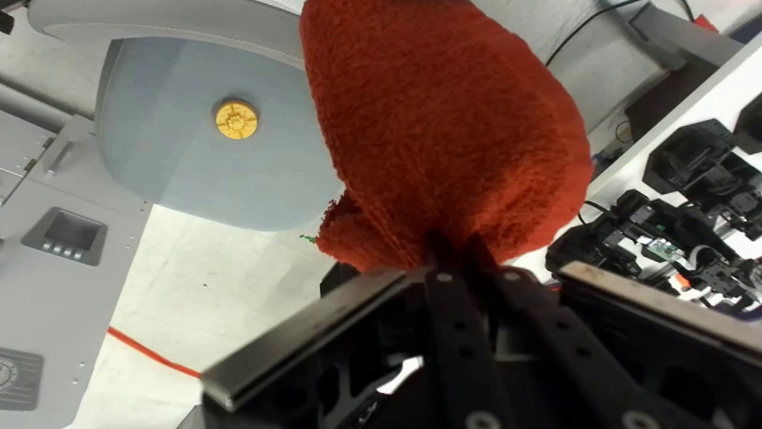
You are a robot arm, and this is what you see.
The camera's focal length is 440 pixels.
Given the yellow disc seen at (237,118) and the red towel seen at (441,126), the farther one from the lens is the yellow disc.
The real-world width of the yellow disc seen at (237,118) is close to 0.076 meters.
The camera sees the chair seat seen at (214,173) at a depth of 0.870 meters.
